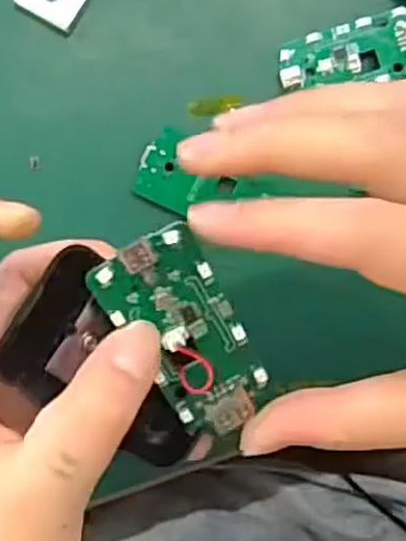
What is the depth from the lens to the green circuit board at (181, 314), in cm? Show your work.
Edges: (132, 243), (237, 432)
Physical span parallel to the image plane ≈ 6.1 cm
Apparent span = √((237 - 132)² + (432 - 243)²) = 216 px
Focal length ≈ 740 px
Depth = focal length · physical span / apparent span = 740 · 6.1 / 216 = 20.9 cm
